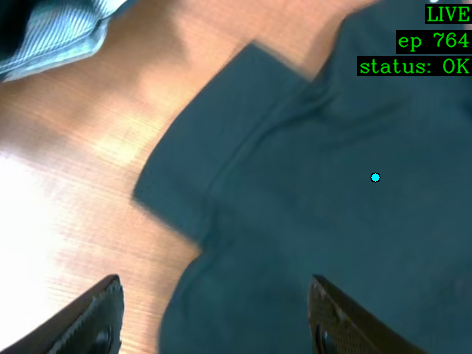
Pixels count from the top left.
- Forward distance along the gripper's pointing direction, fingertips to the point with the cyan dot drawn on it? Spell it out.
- nine inches
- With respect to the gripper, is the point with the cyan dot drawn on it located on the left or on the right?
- right
